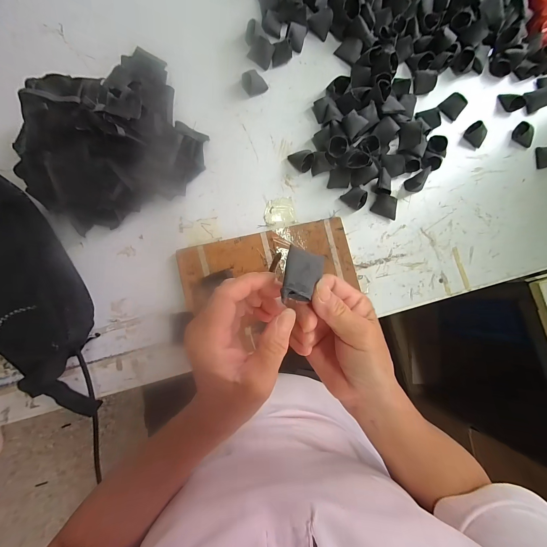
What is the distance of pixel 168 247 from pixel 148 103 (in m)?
0.198

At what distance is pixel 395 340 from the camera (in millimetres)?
1062

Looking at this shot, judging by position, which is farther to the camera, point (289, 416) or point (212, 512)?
point (289, 416)

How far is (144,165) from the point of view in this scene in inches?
13.67

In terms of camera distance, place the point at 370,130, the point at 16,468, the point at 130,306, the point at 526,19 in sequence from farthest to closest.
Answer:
the point at 16,468, the point at 526,19, the point at 370,130, the point at 130,306

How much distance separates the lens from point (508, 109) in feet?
1.681

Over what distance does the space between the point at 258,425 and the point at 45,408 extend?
1.031 ft

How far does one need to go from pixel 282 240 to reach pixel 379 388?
0.877ft

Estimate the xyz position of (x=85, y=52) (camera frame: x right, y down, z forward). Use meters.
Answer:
(-0.323, -0.379, 0.436)

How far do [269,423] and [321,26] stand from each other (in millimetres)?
666

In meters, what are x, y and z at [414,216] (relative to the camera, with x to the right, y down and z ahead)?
(0.253, -0.102, 0.458)

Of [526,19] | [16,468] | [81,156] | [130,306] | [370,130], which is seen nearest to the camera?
[81,156]

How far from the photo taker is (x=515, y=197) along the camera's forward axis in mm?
485

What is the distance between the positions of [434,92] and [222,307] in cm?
62.8

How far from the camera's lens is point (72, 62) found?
42.4 cm

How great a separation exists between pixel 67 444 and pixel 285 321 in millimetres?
1394

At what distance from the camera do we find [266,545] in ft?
0.563

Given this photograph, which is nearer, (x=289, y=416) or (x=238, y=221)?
(x=289, y=416)

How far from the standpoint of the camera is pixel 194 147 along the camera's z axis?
1.233ft

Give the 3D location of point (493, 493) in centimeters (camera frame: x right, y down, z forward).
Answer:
(18.8, 18.7, 21.7)

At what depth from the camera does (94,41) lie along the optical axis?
1.460ft

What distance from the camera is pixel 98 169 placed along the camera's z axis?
1.081ft

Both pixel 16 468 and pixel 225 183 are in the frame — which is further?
pixel 16 468
